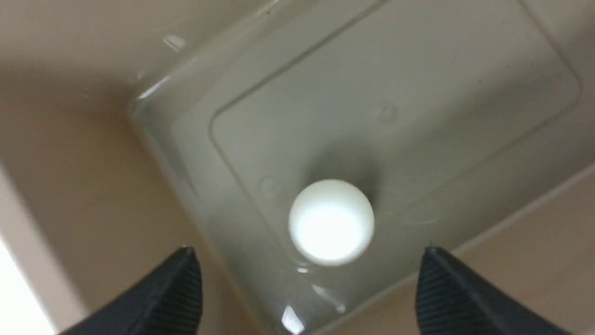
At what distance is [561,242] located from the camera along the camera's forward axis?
17.8 cm

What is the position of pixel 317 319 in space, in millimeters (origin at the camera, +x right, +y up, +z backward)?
(9, -77, -220)

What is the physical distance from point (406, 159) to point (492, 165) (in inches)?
1.72

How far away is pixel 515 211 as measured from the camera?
8.47 inches

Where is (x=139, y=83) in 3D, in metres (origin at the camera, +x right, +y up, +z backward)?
(-0.084, 0.047, -0.221)

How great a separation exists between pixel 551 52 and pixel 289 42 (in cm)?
13.7

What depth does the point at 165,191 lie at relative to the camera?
219 millimetres

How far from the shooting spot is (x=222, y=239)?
22.7 cm

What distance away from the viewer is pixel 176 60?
22.4 centimetres

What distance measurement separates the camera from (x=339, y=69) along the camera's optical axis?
0.745 ft

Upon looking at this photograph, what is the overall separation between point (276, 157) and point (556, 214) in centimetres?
13.9

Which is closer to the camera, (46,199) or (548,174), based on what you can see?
(46,199)

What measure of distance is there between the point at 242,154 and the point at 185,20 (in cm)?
7.3

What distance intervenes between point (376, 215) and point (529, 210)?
0.250 ft

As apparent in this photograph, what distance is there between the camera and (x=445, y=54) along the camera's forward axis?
0.223 metres

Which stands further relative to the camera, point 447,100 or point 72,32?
point 447,100

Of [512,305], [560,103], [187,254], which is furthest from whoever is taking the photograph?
[560,103]

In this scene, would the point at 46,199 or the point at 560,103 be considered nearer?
the point at 46,199

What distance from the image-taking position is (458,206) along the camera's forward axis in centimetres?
21.8

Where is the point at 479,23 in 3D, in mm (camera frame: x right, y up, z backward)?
(95, 79, -222)

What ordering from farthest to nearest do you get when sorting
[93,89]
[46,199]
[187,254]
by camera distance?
[93,89] > [46,199] > [187,254]

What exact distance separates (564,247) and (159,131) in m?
0.203

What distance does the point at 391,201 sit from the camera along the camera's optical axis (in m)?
0.221
